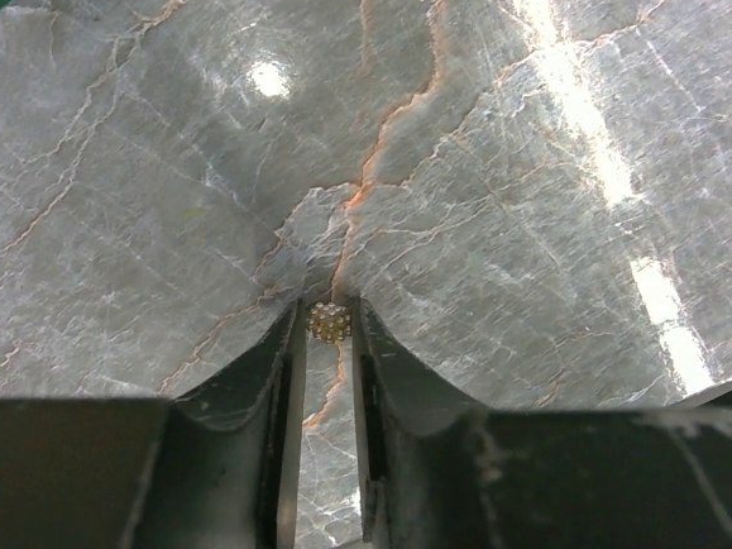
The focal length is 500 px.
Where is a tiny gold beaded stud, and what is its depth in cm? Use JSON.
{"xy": [329, 318], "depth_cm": 14.7}
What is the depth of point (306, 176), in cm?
13.6
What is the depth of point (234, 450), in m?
0.046
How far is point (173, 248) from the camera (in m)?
0.143
